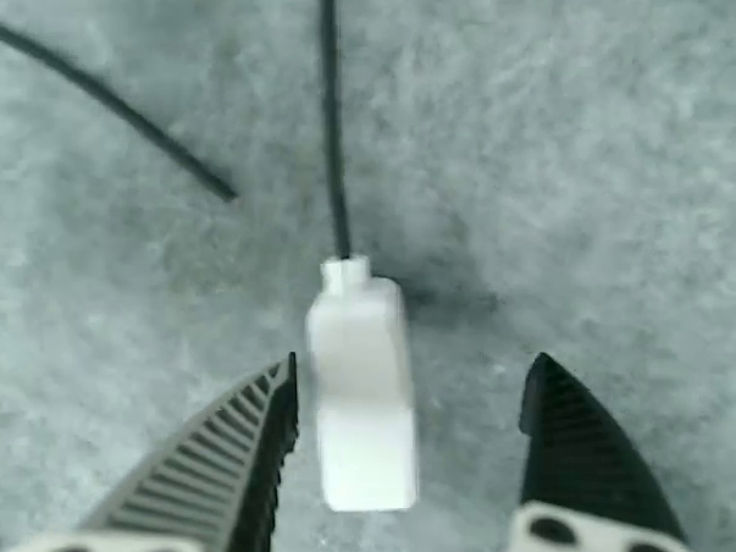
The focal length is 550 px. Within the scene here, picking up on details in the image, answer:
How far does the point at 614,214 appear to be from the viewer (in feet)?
0.42

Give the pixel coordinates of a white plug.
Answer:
[359, 397]

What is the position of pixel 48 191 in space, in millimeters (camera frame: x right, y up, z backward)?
(-84, 22, -144)

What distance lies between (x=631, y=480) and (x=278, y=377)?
6.6 centimetres

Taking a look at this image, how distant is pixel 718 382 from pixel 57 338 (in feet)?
0.57

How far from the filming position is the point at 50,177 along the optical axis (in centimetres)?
14.2

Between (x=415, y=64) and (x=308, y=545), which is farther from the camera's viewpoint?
(x=308, y=545)

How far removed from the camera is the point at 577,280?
0.440ft

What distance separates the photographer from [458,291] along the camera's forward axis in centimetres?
13.8

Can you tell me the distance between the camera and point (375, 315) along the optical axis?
0.12m

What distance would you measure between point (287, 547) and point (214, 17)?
14.8 centimetres

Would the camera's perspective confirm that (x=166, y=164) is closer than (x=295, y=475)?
Yes

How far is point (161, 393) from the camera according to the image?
157 millimetres

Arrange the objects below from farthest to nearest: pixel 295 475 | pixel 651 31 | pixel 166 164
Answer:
pixel 295 475
pixel 166 164
pixel 651 31

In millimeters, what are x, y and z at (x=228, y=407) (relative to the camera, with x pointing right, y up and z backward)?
(-27, -25, -105)

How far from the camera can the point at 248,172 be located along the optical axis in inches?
5.36

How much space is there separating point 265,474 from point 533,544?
0.05 m

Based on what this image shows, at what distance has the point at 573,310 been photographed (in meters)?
0.14
